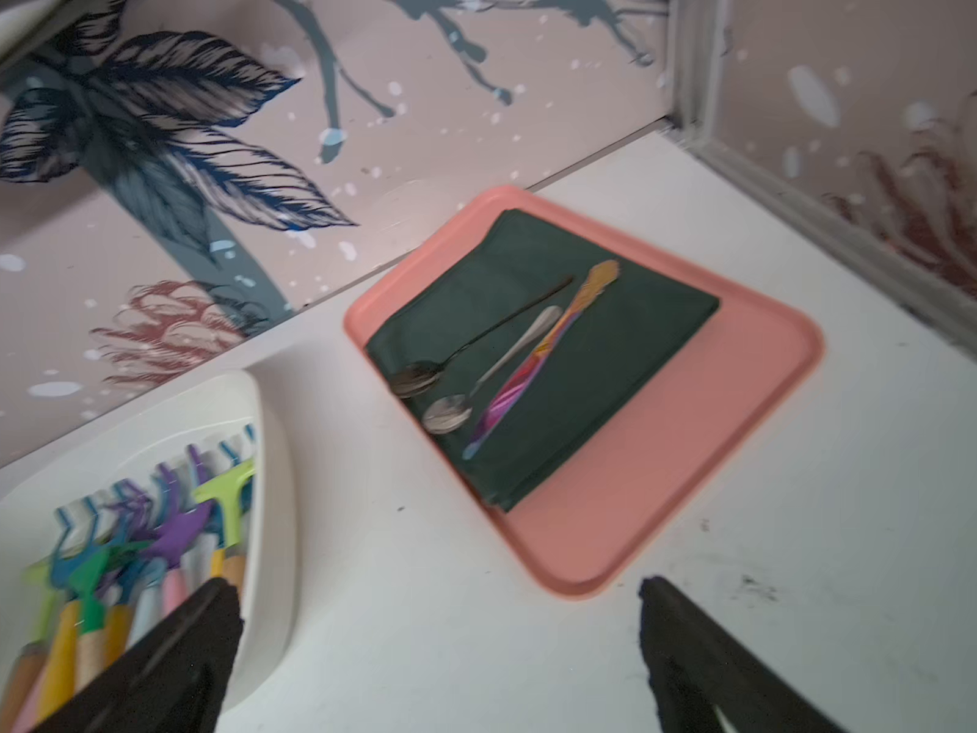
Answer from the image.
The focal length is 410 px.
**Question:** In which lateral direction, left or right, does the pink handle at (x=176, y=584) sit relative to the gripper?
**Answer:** Left.

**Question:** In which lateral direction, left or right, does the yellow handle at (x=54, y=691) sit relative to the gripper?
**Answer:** Left.

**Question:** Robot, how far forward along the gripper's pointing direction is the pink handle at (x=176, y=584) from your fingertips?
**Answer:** 17.9 cm.

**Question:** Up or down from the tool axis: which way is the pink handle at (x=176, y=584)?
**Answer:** Down.

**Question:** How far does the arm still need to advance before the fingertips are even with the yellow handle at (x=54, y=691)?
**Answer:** 12.2 cm.

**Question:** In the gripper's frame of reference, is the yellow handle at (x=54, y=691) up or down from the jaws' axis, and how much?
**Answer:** Down by 28.3 cm.

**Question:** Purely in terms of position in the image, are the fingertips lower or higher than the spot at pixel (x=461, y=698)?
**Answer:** Higher.

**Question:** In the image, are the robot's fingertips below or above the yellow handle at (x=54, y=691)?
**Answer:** Above.

